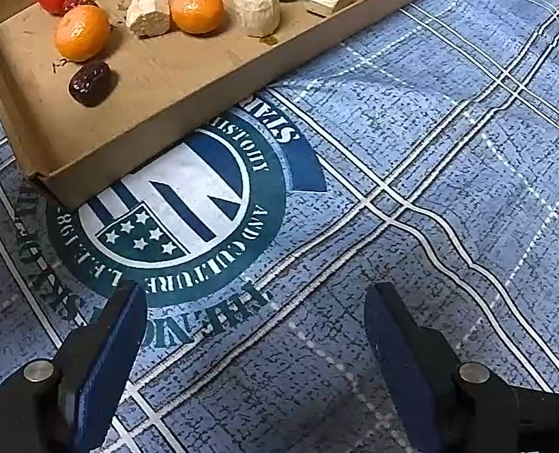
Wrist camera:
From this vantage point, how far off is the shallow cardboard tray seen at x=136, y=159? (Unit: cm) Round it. 19 cm
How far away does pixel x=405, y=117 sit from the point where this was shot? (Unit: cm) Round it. 22 cm
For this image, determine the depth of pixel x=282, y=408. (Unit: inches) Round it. 6 in
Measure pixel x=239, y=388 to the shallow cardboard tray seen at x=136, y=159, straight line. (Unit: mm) 115 mm
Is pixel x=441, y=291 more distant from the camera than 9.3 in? No
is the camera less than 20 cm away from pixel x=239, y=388 Yes
